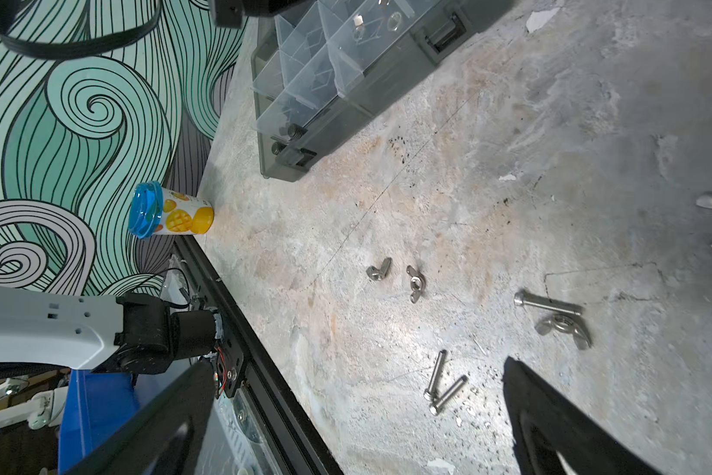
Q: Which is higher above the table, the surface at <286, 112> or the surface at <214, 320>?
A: The surface at <286, 112> is higher.
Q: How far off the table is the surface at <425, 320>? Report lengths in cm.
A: It's 0.0 cm up.
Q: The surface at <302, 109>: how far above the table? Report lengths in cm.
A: Its height is 4.5 cm.
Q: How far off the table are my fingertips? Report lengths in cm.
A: I'd estimate 15.3 cm.
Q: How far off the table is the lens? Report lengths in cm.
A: The camera is at 23.0 cm.
